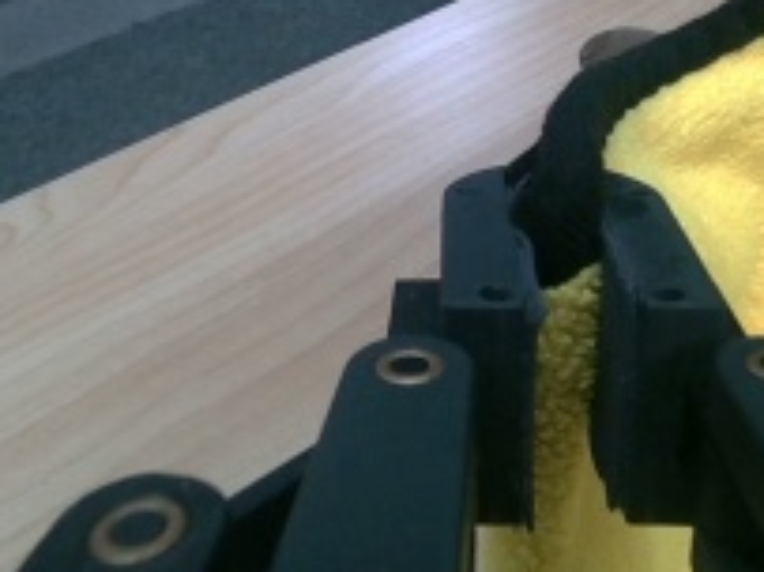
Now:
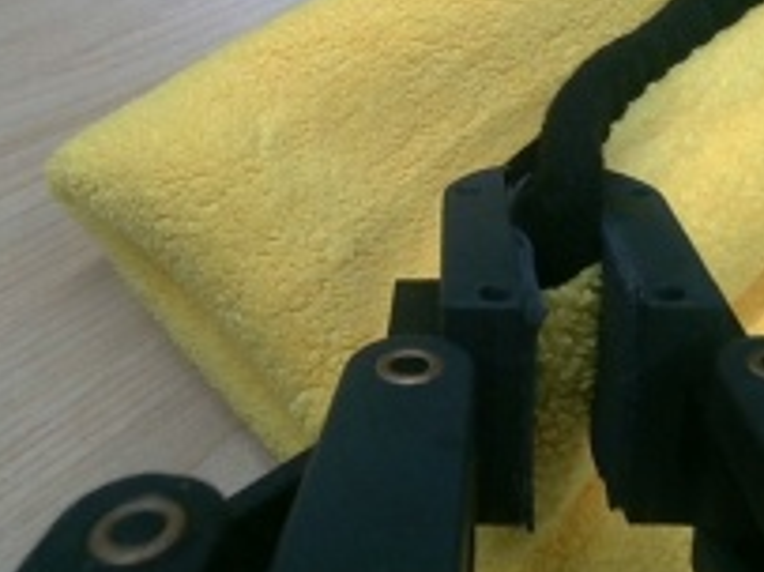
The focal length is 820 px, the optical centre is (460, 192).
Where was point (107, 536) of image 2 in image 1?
on the gripper
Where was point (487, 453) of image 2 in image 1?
on the gripper
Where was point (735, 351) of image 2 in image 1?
on the gripper
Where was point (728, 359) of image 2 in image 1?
on the gripper
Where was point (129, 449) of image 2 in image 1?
out of view
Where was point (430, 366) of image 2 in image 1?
on the gripper
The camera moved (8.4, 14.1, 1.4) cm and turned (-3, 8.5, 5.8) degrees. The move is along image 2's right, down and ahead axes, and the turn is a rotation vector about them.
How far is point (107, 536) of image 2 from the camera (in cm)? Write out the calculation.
Match in image 1: it moves with the camera, so can't triangulate
Estimated depth ≈ 5.6 cm
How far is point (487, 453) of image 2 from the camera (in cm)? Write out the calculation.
Match in image 1: it moves with the camera, so can't triangulate
Estimated depth ≈ 7.8 cm
